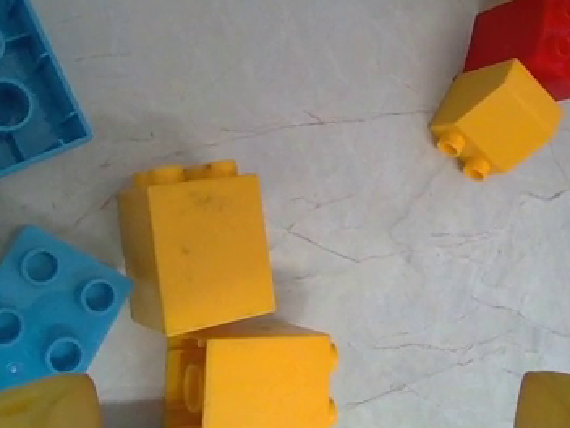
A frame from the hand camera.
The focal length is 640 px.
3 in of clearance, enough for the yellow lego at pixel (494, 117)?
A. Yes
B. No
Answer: A
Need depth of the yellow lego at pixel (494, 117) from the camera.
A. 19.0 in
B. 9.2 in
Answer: B
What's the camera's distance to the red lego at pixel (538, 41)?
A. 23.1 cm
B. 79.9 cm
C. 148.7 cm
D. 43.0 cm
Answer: A
